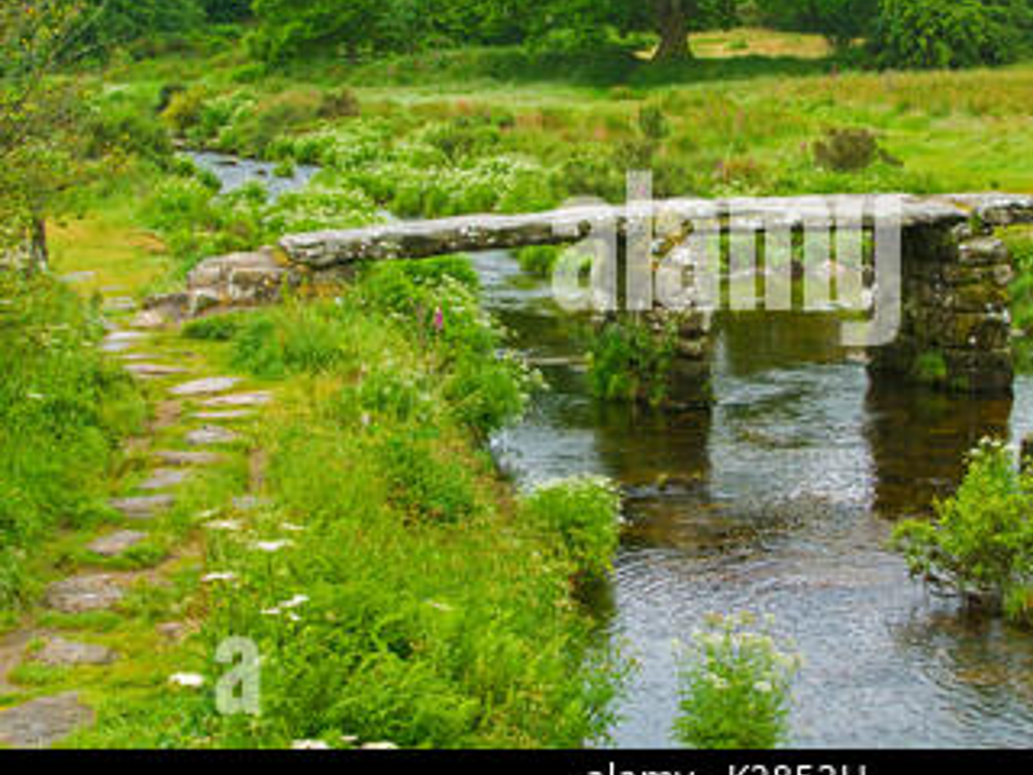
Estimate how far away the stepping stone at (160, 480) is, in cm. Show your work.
Edges: (142, 482), (184, 475)
Actual size: about 29.5 cm
Apparent size = sqrt((184 - 142)^2 + (482 - 475)^2) = 43 px
Focal length: about 1590 px
Distance from the camera = focal length * actual size / apparent size = 1590 * 29.5 / 43 = 1090.8 cm
